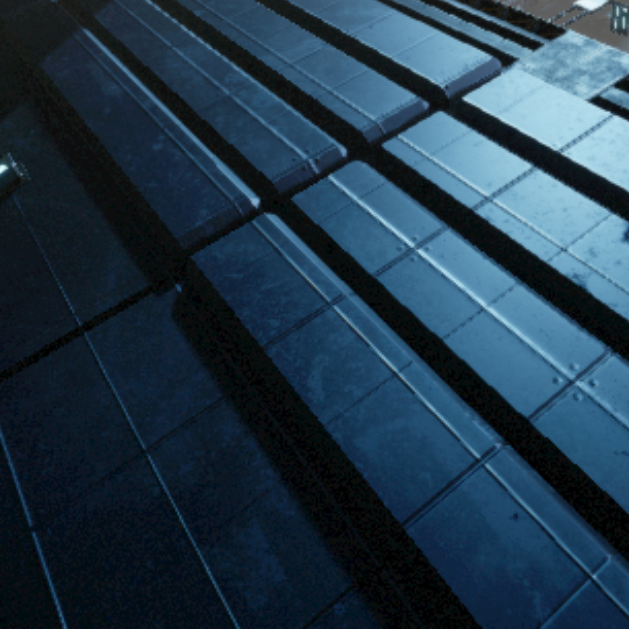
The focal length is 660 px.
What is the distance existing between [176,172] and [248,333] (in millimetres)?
2074

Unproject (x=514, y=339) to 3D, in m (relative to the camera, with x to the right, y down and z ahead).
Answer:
(1.27, 0.13, 4.11)

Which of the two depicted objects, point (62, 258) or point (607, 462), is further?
point (62, 258)

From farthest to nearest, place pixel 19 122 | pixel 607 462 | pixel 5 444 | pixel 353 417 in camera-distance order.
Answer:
pixel 19 122 > pixel 5 444 > pixel 353 417 > pixel 607 462

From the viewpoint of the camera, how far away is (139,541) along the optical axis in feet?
13.5

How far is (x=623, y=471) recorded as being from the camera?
349 centimetres

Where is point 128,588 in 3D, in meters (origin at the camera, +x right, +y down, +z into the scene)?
(-0.99, 1.47, 3.97)

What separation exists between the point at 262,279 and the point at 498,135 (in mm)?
2424

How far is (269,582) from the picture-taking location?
3807 mm

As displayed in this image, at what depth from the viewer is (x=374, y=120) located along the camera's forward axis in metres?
5.82

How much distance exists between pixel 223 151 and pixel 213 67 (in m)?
1.49

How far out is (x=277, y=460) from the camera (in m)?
4.23

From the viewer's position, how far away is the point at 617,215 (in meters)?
4.62

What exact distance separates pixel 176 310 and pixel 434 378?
213 cm

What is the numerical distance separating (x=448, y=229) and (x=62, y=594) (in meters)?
3.31

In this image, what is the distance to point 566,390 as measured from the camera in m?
3.83

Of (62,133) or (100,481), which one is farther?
(62,133)

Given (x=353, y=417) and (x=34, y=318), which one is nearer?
(x=353, y=417)

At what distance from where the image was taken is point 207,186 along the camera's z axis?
571 centimetres

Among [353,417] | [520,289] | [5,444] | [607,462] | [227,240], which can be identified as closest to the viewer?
[607,462]

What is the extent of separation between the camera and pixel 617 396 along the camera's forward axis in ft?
12.2

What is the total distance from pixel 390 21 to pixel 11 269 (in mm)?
4544

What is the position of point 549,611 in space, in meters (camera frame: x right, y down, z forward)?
(1.11, 1.35, 3.20)
